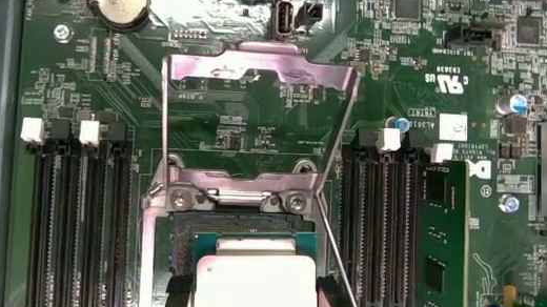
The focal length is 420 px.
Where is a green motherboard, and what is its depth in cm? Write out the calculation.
Pixel: (439, 48)
Edge pixels: (16, 149), (537, 149)
Apparent size = 537 − 16 = 521 px
Actual size ≈ 22.3 cm
Depth = focal length × actual size ÷ apparent size = 420 × 22.3 ÷ 521 = 18.0 cm
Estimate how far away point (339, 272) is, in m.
0.17
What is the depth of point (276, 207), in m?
0.17
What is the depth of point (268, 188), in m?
0.17
